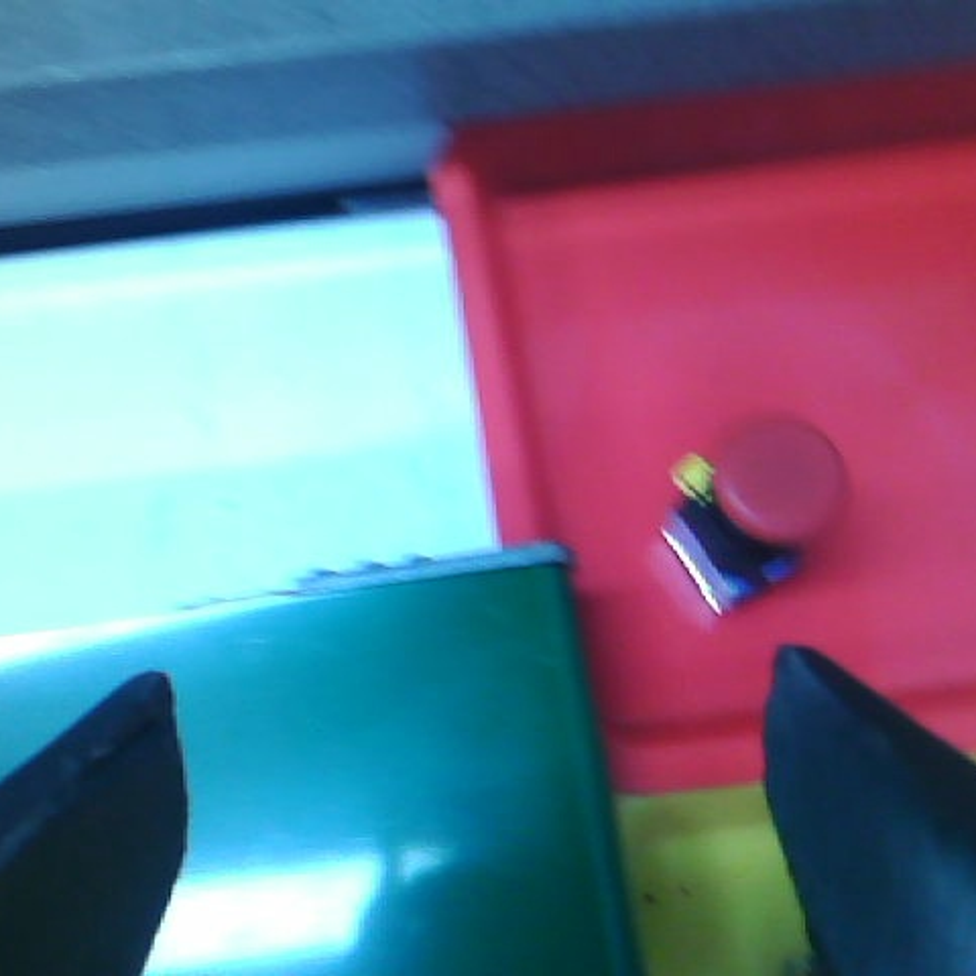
Prompt: What's the move from fingertips to the red plastic tray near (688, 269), per gripper axis in cm? Answer in JSON. Positive means right and up and forward.
Response: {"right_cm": 8.6, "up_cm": 0.2, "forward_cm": 31.2}

Prompt: Suppose you drive the end effector forward by 9 cm. Would you still come up short of the red button? Answer in JSON.
Response: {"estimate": true}

Prompt: What lateral offset separates the red button from the gripper's fingertips in cm? Answer in JSON. Positive means right.
Response: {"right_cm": 8.7}

